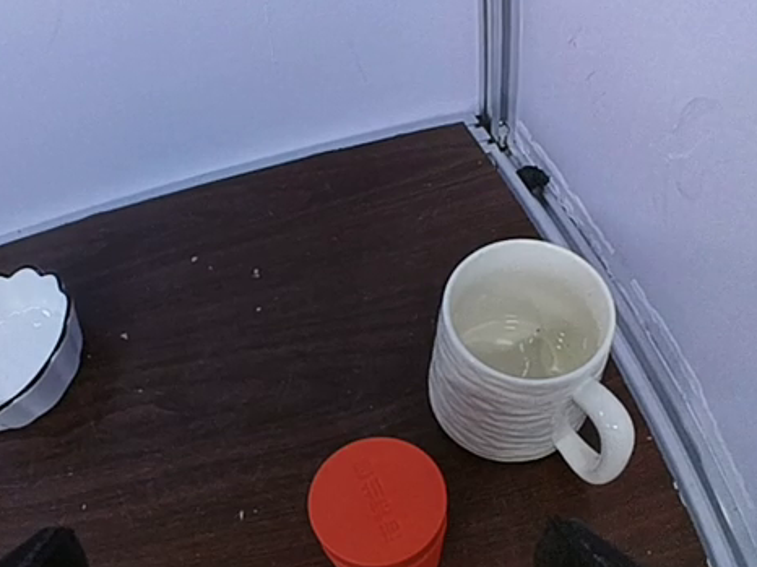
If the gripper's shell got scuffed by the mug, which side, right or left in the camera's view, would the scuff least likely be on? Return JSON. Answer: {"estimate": "left"}
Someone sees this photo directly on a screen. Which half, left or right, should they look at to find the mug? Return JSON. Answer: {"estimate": "right"}
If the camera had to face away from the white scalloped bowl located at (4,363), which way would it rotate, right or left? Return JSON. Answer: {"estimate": "right"}
